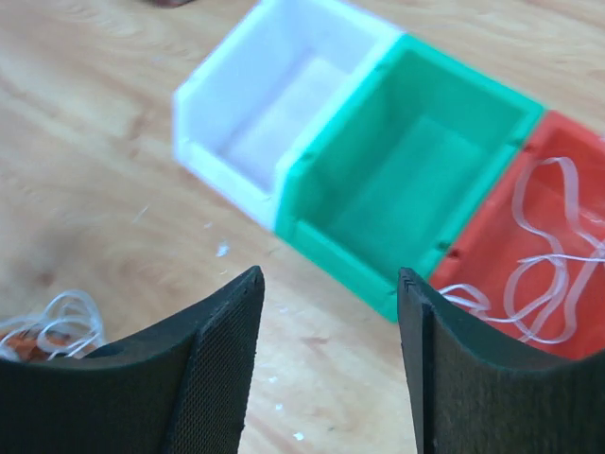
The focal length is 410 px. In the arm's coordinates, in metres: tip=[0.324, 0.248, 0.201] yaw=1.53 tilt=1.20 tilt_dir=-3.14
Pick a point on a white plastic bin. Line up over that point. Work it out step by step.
White plastic bin: at (267, 90)
Going straight down, the gripper lands at: (369, 325)
Offset right in the image: about -0.095 m
Offset up in the image: about 0.222 m
Image right, in the arm's axes = (cos(yaw), sin(yaw)) = (cos(1.53), sin(1.53)) = (0.041, 0.999)
Image up, in the arm's axes = (-sin(yaw), cos(yaw)) = (-0.999, 0.041)
Move = offset right * image right + offset up * image up = -0.095 * (0.041, 0.999) + 0.222 * (-0.999, 0.041) = (-0.226, -0.086) m
New position = tip + move = (0.324, 0.248) + (-0.226, -0.086) = (0.098, 0.162) m
Distance to move = sqrt((-0.226)^2 + (-0.086)^2) = 0.242 m
Already lined up (within 0.02 m)? 0.242 >= 0.02, so no
